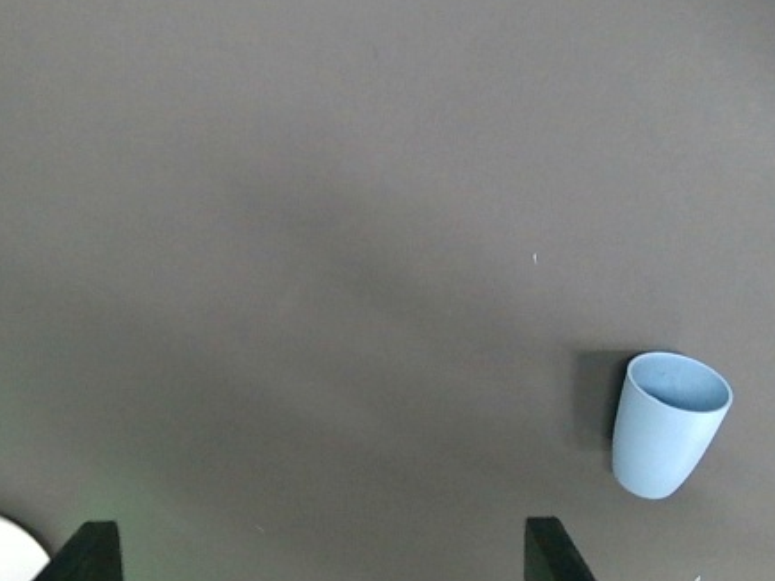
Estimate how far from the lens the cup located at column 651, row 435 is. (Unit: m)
0.534 meters
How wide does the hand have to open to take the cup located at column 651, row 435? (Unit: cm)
7.4 centimeters
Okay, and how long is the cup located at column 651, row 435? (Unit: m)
0.119 meters
